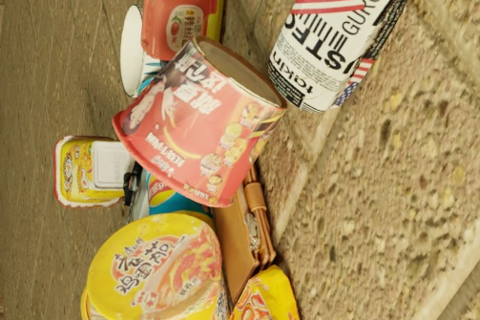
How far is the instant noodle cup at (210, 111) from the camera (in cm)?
80.1
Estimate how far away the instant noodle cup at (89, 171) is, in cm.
136.2
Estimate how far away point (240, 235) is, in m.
0.858
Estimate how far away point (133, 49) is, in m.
1.078
